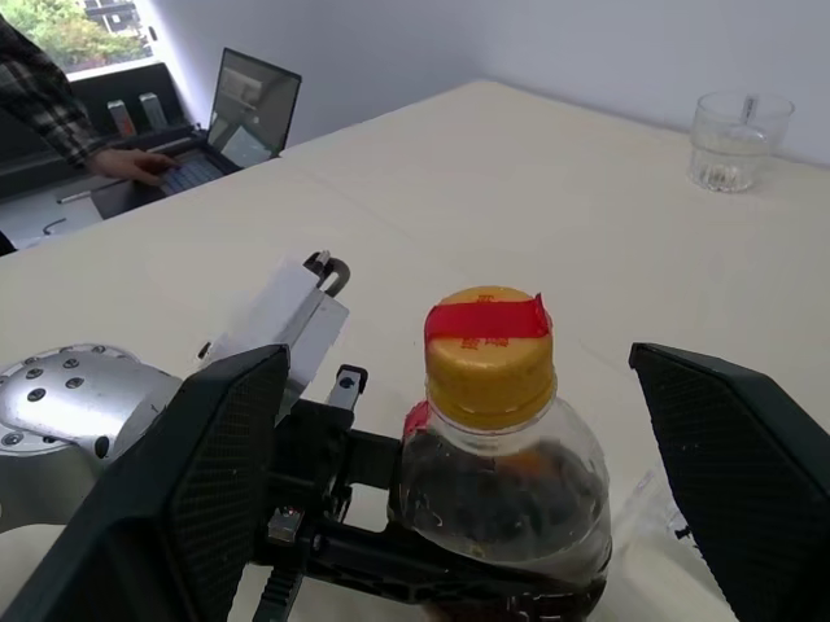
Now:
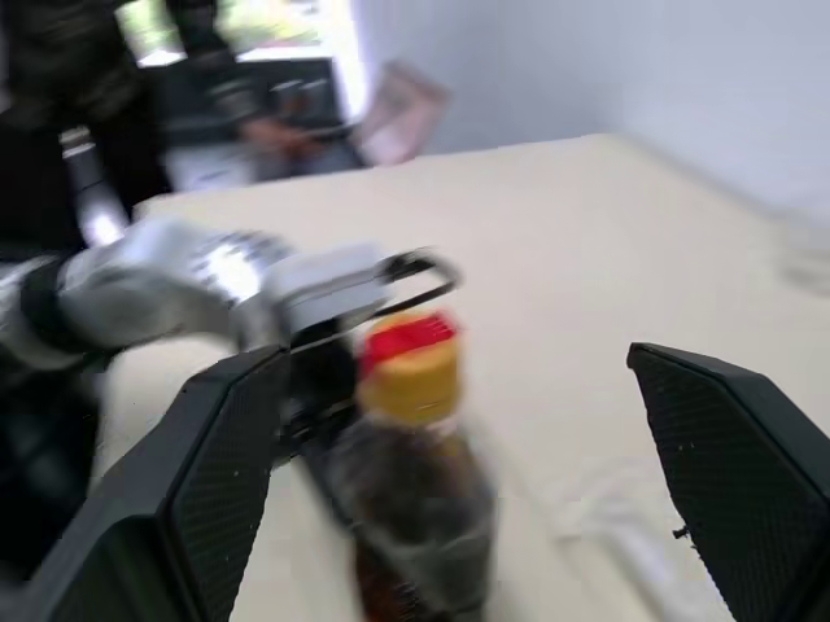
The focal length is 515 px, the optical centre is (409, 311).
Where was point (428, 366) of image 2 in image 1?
moved
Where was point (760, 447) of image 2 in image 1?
on the gripper
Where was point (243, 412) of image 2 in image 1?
on the gripper
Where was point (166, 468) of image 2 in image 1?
on the gripper
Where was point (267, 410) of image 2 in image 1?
on the gripper
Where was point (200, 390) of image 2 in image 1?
on the gripper
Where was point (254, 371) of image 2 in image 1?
on the gripper
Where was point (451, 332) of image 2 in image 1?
moved
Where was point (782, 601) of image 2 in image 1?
on the gripper
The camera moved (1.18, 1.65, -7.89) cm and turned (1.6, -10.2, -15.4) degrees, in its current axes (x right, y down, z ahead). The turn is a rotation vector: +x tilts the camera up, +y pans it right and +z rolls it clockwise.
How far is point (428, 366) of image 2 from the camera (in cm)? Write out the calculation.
Same point in image 1: it moved, so can't triangulate
Depth by eye ≈ 14.1 cm
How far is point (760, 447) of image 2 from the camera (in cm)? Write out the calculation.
Same point in image 1: it moves with the camera, so can't triangulate
Depth by eye ≈ 6.7 cm
